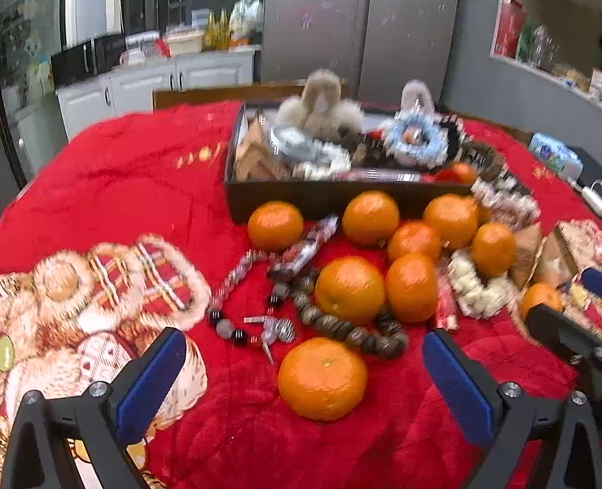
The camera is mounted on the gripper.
nearer item, the point at column 507, row 368 vs the point at column 149, row 38 ... The point at column 507, row 368
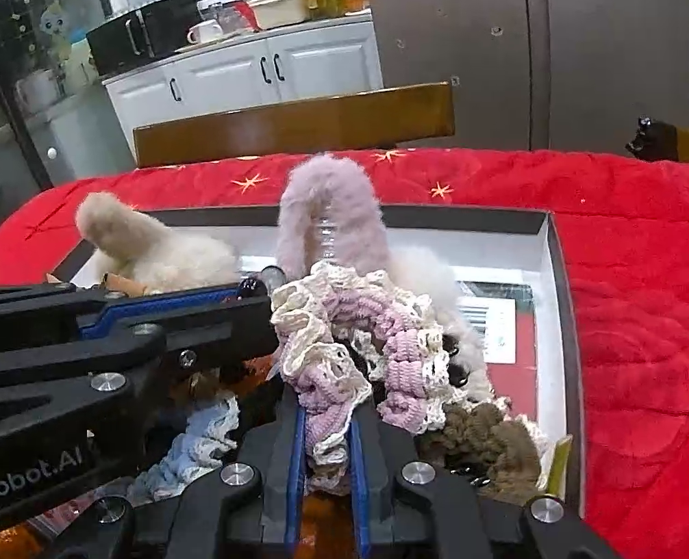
nearer item, the point at column 395, row 475 vs the point at column 477, row 397 ... The point at column 395, row 475
